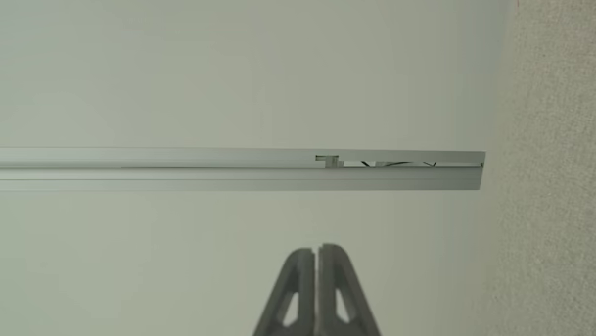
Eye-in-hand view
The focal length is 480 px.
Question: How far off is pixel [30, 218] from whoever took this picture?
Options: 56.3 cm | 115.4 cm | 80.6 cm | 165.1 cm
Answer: 80.6 cm

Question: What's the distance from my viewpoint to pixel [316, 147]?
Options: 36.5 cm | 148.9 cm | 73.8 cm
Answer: 73.8 cm

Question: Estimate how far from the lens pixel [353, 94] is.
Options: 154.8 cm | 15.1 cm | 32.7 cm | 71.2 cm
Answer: 71.2 cm

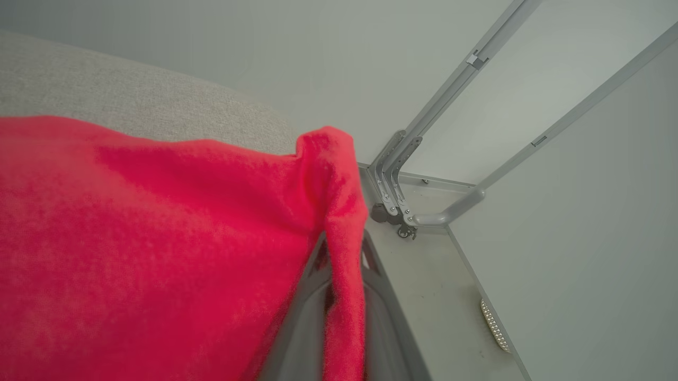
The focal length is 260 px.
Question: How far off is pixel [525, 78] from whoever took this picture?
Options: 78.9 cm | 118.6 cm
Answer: 78.9 cm

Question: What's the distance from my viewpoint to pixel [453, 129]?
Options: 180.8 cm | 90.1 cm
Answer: 90.1 cm

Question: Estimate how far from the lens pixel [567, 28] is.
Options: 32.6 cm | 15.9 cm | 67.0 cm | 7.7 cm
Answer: 67.0 cm

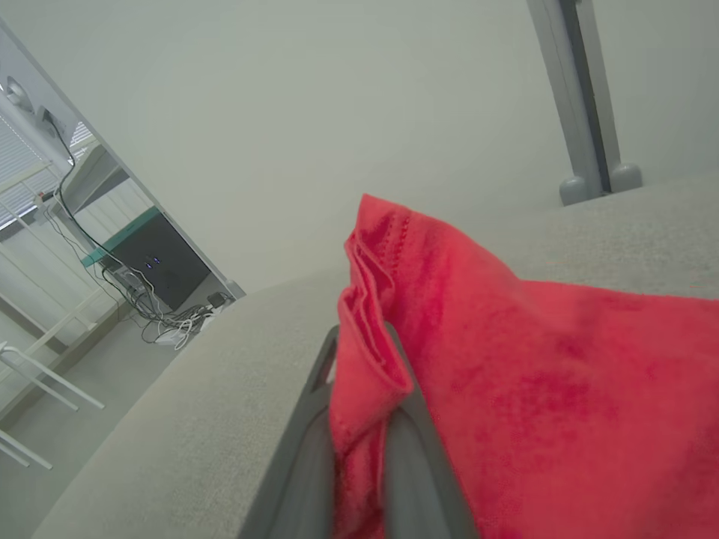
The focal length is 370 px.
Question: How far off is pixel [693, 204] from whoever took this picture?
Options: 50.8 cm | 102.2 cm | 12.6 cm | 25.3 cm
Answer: 25.3 cm

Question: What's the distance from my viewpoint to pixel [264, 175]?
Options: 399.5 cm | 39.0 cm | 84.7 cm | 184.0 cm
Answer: 84.7 cm

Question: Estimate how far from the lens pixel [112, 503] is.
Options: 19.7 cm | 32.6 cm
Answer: 32.6 cm

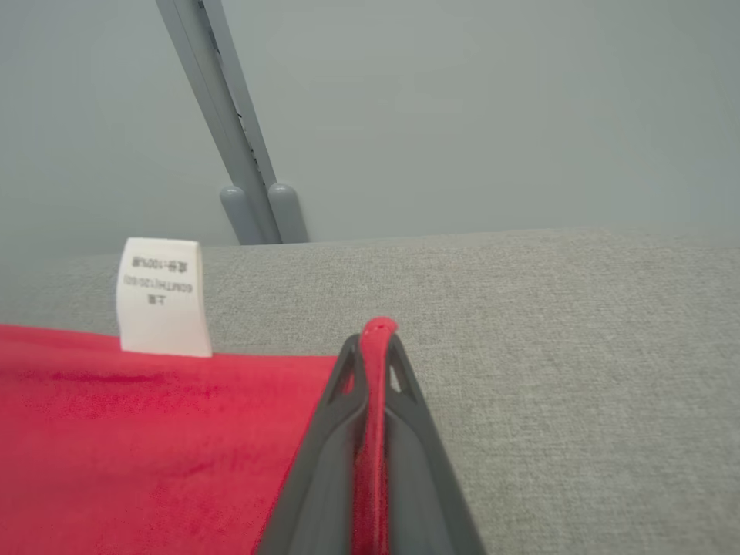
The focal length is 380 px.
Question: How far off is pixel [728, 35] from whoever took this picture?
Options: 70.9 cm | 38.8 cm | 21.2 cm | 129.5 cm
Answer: 38.8 cm

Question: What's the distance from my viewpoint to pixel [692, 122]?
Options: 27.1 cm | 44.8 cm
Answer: 44.8 cm

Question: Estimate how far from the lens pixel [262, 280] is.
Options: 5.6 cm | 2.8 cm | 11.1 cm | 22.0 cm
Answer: 22.0 cm

